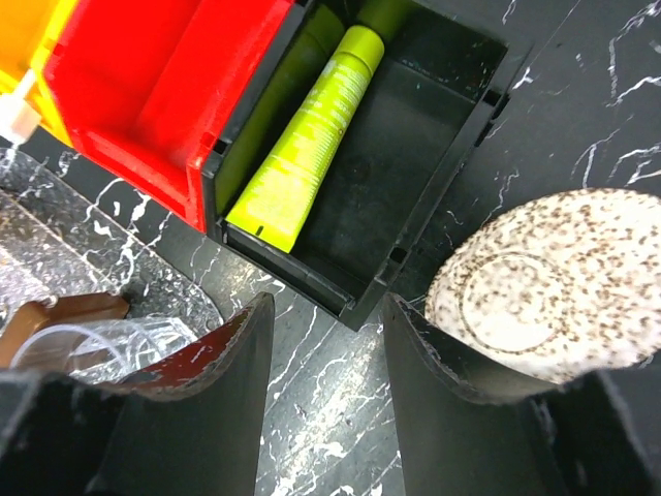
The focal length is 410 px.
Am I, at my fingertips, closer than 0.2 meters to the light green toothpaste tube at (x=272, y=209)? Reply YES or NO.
YES.
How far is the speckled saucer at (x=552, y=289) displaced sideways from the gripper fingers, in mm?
142 millimeters right.
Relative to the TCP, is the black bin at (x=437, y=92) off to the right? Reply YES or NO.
YES.
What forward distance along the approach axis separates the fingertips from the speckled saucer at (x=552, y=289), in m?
About 0.066 meters.
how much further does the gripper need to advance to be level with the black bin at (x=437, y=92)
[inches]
About 7.0 inches.
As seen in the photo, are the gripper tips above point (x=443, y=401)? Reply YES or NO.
YES.
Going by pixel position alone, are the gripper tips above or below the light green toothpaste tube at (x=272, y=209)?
Below.
